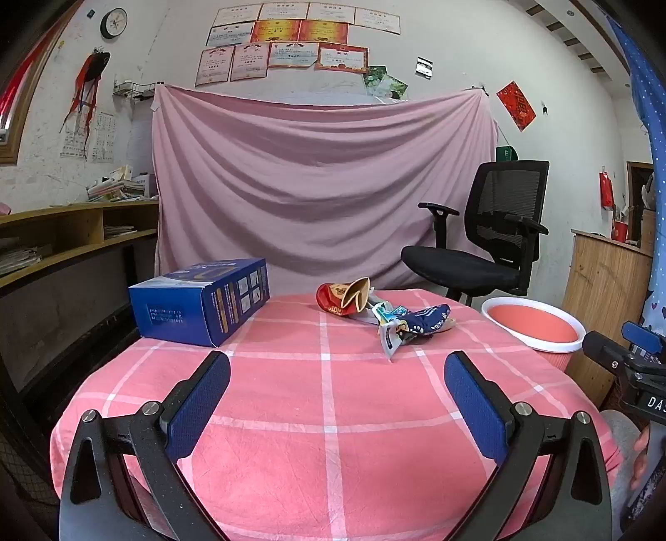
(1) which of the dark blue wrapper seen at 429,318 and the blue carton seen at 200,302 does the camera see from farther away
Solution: the dark blue wrapper
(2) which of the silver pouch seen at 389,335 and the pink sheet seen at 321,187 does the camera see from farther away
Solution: the pink sheet
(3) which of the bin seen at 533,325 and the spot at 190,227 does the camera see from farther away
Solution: the spot at 190,227
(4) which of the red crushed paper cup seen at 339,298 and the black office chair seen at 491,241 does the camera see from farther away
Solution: the black office chair
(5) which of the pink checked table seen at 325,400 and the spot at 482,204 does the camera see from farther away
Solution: the spot at 482,204
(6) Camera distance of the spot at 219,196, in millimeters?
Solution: around 1050 millimeters
